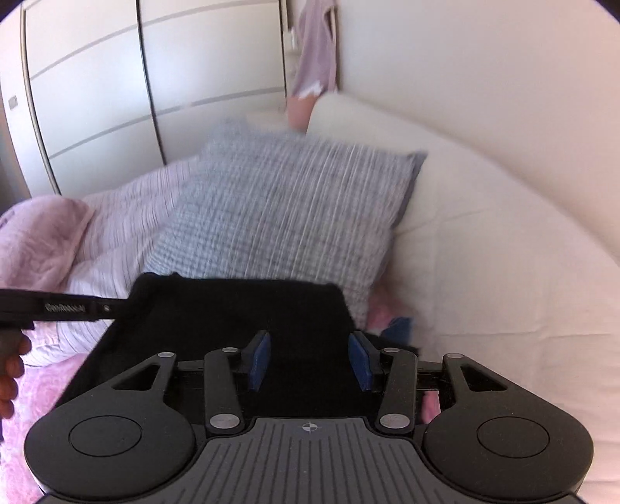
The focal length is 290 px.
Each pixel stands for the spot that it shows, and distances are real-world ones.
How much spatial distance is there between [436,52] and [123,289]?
2.826ft

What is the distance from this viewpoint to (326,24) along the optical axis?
0.869 m

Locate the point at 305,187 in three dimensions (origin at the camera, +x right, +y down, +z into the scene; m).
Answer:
(-0.008, -0.127, 0.427)

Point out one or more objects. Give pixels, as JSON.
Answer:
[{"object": "black garment", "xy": [232, 310]}]

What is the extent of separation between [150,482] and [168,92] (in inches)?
75.99

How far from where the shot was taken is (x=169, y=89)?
1.341 m

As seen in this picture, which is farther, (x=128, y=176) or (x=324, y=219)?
(x=128, y=176)

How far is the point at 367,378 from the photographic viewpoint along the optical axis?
91 mm

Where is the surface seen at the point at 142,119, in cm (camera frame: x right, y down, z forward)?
(-106.0, -95.4, 139.2)

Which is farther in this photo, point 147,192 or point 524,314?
point 147,192

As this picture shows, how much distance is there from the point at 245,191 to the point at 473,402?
0.432 m

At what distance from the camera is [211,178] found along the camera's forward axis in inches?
18.07

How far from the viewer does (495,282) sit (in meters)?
0.309

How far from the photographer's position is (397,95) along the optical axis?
0.677 m

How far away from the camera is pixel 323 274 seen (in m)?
0.400

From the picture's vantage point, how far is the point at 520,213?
312 millimetres

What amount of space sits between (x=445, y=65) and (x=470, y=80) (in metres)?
0.088
